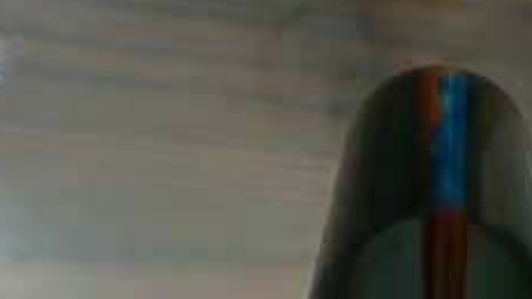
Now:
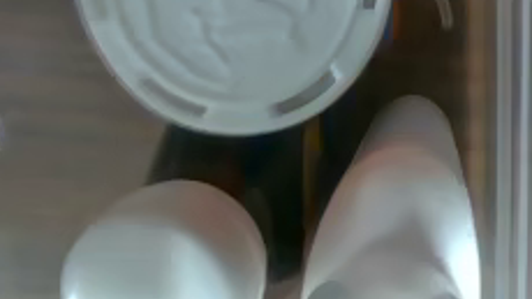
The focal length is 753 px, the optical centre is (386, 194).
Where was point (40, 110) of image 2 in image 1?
[60, 42]
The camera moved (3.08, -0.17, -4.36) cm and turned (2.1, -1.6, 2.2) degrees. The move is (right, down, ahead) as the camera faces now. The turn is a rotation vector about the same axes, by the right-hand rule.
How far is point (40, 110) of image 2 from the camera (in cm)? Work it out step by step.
Same point in image 1: (60, 42)
Lens distortion: small
Without the rotation = (60, 42) rotated by (-2.1, 1.6, -2.2) degrees = (82, 84)
Disparity in x = 82 - 40 = 42 px
Pixels from centre = 82 - 386 = -304 px
Depth = (focal length × move right - pixels from centre × move ahead) / disparity = (753 × 3.08 - (-304) × (-4.36)) / 42 = (2319.24 - 1325.44) / 42 = 993.8 / 42 = 23.7 cm
